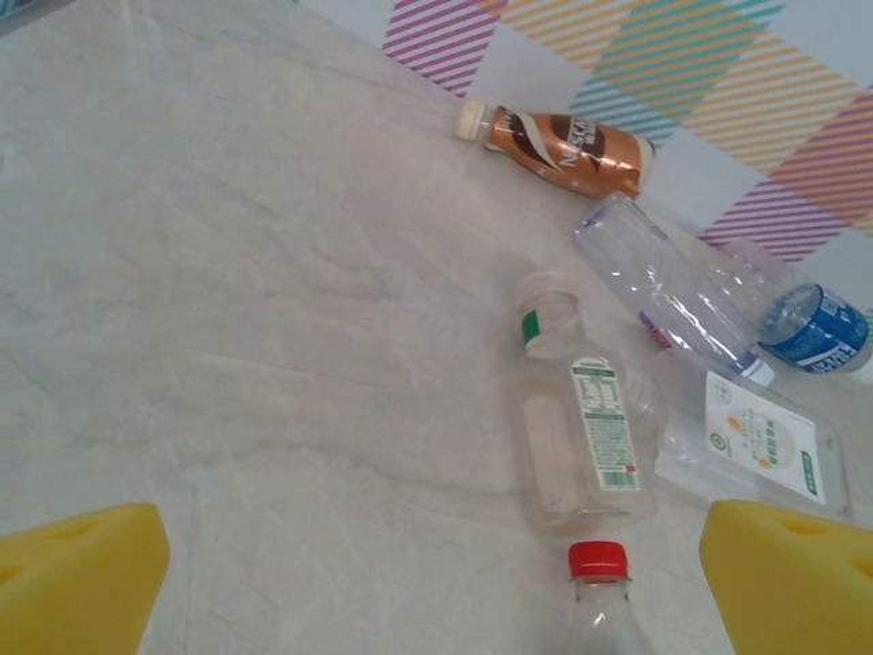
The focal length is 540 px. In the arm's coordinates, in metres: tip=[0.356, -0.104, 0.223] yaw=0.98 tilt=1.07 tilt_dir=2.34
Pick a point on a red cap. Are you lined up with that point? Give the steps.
Red cap: pixel (595, 560)
Where the gripper would land if it went straight down: (278, 621)
Error right in the picture ≈ 0.149 m
Error up in the picture ≈ 0.027 m
Picture right, in the arm's axes = (cos(yaw), sin(yaw)) = (cos(0.98), sin(0.98)) = (0.557, 0.830)
Picture up, in the arm's axes = (-sin(yaw), cos(yaw)) = (-0.830, 0.557)
Move = error right × picture right + error up × picture up = 0.149 × (0.557, 0.830) + 0.027 × (-0.830, 0.557) = (0.061, 0.139) m
Target = tip + move = (0.356, -0.104) + (0.061, 0.139) = (0.417, 0.035) m
Length of the move = √(0.061² + 0.139²) = 0.152 m
Lined up (within 0.02 m)? 0.152 ≥ 0.02, so no
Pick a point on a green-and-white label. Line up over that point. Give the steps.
Green-and-white label: pixel (595, 381)
Where the gripper would land if it went straight down: (278, 621)
Error right in the picture ≈ 0.153 m
Error up in the picture ≈ 0.121 m
Picture right, in the arm's axes = (cos(yaw), sin(yaw)) = (cos(0.98), sin(0.98)) = (0.557, 0.830)
Picture up, in the arm's axes = (-sin(yaw), cos(yaw)) = (-0.830, 0.557)
Move = error right × picture right + error up × picture up = 0.153 × (0.557, 0.830) + 0.121 × (-0.830, 0.557) = (-0.015, 0.194) m
Target = tip + move = (0.356, -0.104) + (-0.015, 0.194) = (0.341, 0.090) m
Length of the move = √((-0.015)² + 0.194²) = 0.195 m
Lined up already (within 0.02 m)? 0.195 ≥ 0.02, so no
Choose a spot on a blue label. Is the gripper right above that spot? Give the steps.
Blue label: pixel (832, 337)
Where the gripper would land if it went straight down: (278, 621)
Error right in the picture ≈ 0.384 m
Error up in the picture ≈ 0.195 m
Picture right, in the arm's axes = (cos(yaw), sin(yaw)) = (cos(0.98), sin(0.98)) = (0.557, 0.830)
Picture up, in the arm's axes = (-sin(yaw), cos(yaw)) = (-0.830, 0.557)
Move = error right × picture right + error up × picture up = 0.384 × (0.557, 0.830) + 0.195 × (-0.830, 0.557) = (0.052, 0.427) m
Target = tip + move = (0.356, -0.104) + (0.052, 0.427) = (0.408, 0.323) m
Length of the move = √(0.052² + 0.427²) = 0.430 m
Lined up (within 0.02 m)? 0.430 ≥ 0.02, so no
